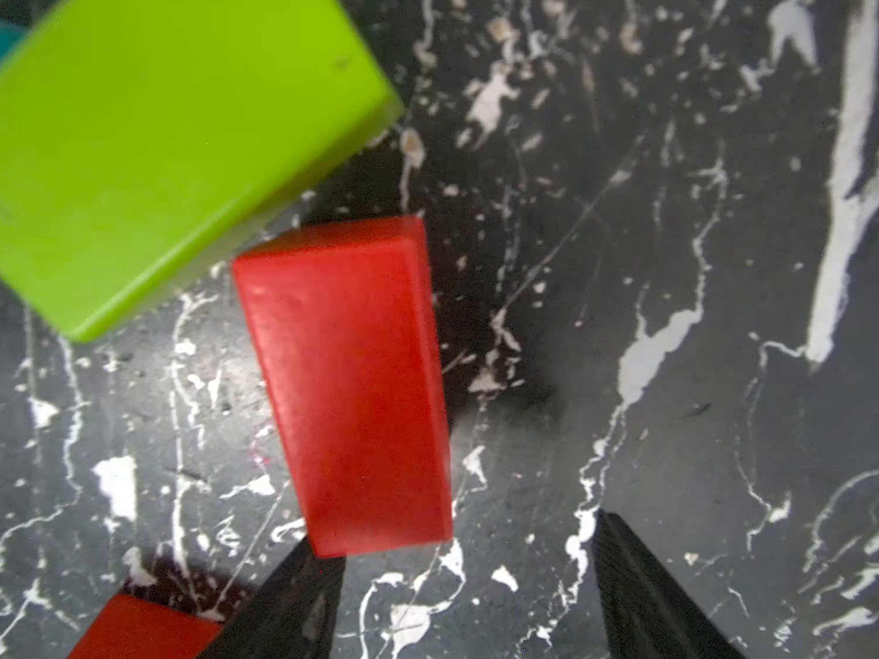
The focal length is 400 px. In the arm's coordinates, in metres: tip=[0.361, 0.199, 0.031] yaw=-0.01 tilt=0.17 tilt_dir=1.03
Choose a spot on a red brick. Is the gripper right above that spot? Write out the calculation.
Red brick: at (352, 381)
Going straight down, the gripper lands at: (471, 484)
Offset right in the image ~ -0.022 m
Offset up in the image ~ 0.047 m
Image right, in the arm's axes = (cos(yaw), sin(yaw)) = (cos(-0.01), sin(-0.01)) = (1.000, -0.010)
Image up, in the arm's axes = (-sin(yaw), cos(yaw)) = (0.010, 1.000)
Move = offset right * image right + offset up * image up = -0.022 * (1.000, -0.010) + 0.047 * (0.010, 1.000) = (-0.022, 0.047) m
Target = tip + move = (0.361, 0.199) + (-0.022, 0.047) = (0.339, 0.246) m
Distance to move = sqrt((-0.022)**2 + 0.047**2) = 0.052 m
Lined up (within 0.02 m)? 0.052 >= 0.02, so no
